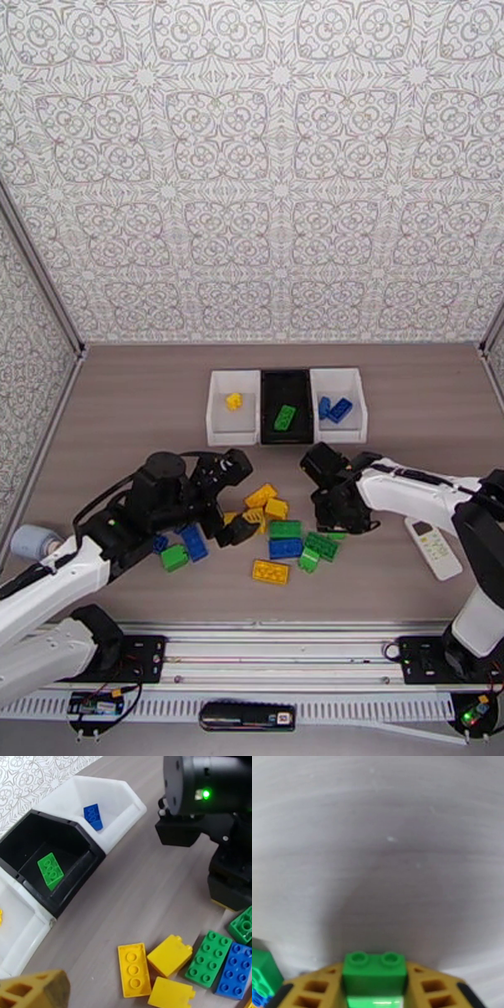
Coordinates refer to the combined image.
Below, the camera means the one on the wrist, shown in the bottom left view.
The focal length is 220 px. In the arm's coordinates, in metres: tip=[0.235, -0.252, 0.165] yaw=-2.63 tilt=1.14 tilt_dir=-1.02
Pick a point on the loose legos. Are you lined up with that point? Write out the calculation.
Loose legos: pixel (207, 958)
Spot straight below the gripper: (169, 1006)
Offset right in the picture ≈ 0.044 m
Offset up in the picture ≈ 0.054 m
Picture right, in the arm's axes = (cos(yaw), sin(yaw)) = (cos(-2.63), sin(-2.63)) = (-0.872, -0.490)
Picture up, in the arm's axes = (-sin(yaw), cos(yaw)) = (0.490, -0.872)
Move = offset right × picture right + offset up × picture up = 0.044 × (-0.872, -0.490) + 0.054 × (0.490, -0.872) = (-0.012, -0.069) m
Goal = tip + move = (0.235, -0.252) + (-0.012, -0.069) = (0.223, -0.321) m
Distance to move = √((-0.012)² + (-0.069)²) = 0.070 m
Lined up (within 0.02 m)? 0.070 ≥ 0.02, so no
